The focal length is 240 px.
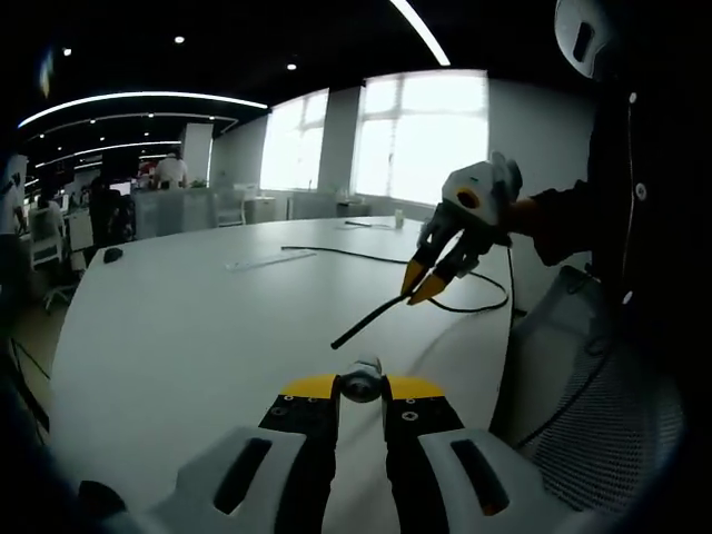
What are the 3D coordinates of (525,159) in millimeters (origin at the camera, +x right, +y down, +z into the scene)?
(1699, -1133, 1781)

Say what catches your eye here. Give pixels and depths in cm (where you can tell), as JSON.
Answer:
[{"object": "power strip", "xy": [267, 260], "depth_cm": 62.9}, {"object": "mesh-backed chair", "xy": [590, 379]}, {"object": "cable gland", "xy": [361, 379]}]

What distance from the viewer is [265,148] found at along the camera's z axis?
4.22m

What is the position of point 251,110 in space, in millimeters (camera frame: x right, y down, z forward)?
(-2470, -3643, 4065)

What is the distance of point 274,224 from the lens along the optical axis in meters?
1.25

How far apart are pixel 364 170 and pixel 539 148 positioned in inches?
90.08

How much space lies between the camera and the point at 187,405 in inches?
6.49

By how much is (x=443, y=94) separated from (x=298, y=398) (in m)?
3.15

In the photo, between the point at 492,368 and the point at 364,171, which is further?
the point at 364,171

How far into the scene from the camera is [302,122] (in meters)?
3.50

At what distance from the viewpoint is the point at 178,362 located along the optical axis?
0.713 ft

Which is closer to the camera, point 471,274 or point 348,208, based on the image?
point 471,274

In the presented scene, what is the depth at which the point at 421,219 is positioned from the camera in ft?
9.01

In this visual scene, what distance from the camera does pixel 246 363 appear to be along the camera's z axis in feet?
0.83

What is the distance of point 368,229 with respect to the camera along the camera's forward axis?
1.34 m

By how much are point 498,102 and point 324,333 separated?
286.0 centimetres

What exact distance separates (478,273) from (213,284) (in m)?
0.79

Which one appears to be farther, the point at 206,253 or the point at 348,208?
the point at 348,208
